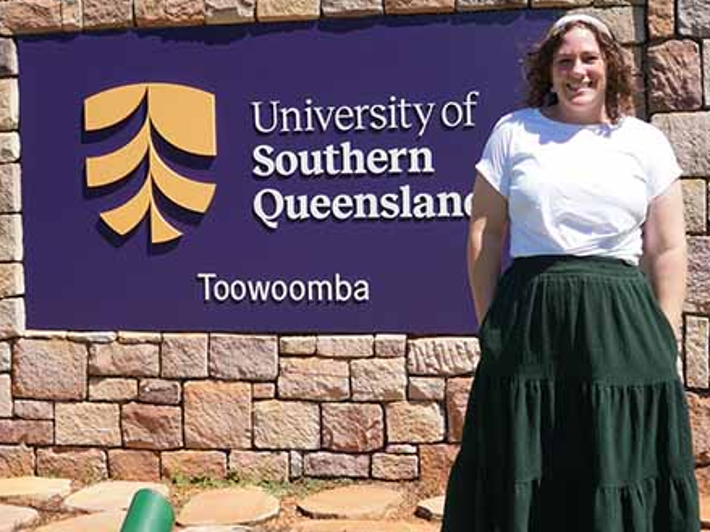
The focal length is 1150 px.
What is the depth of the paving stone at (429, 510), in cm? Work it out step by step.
Edge pixels: (415, 508), (444, 508)
Actual size ≈ 11.9 cm
Size in pixels = 444 − 415 = 29 px
Depth = focal length × actual size / size in pixels = 1150 × 11.9 / 29 = 471.9 cm
